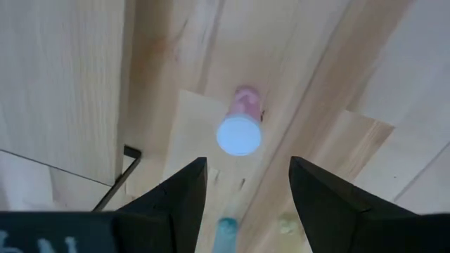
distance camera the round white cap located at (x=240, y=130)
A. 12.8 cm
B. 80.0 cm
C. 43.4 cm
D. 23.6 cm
A.
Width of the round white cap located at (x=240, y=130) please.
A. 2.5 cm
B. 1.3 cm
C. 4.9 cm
A.
